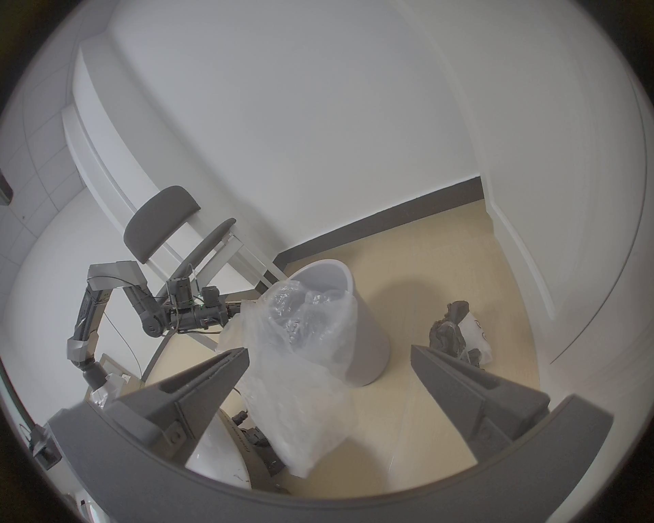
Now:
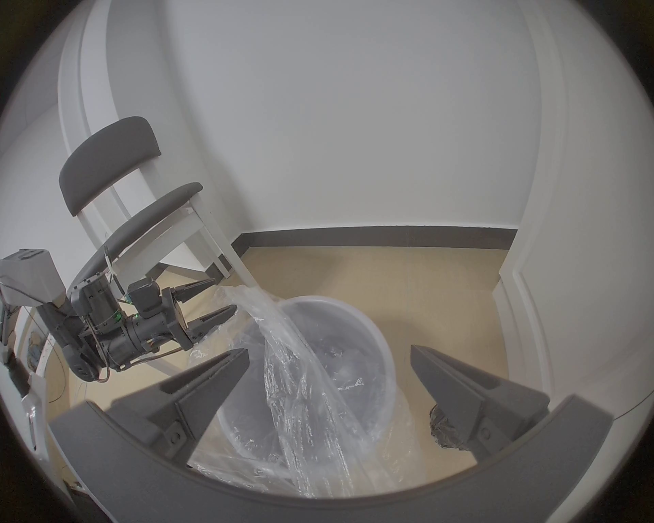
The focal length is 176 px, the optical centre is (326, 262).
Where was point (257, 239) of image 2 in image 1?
[292, 255]
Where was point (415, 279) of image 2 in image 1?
[419, 245]
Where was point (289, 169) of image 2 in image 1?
[296, 191]
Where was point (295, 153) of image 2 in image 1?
[296, 178]
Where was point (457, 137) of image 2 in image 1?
[406, 115]
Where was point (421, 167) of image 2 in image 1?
[390, 151]
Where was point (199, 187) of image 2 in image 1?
[234, 220]
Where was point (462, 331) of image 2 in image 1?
[466, 275]
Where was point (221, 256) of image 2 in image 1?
[266, 273]
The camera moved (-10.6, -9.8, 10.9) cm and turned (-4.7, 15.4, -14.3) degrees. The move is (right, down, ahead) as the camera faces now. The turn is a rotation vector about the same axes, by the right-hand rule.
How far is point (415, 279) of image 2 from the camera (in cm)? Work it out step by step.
Same point in image 1: (419, 245)
Lens distortion: too large to triangulate
Estimated depth ≈ 51.3 cm
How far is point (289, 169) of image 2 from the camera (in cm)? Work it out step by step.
Same point in image 1: (296, 191)
Lens distortion: too large to triangulate
Estimated depth ≈ 55.8 cm
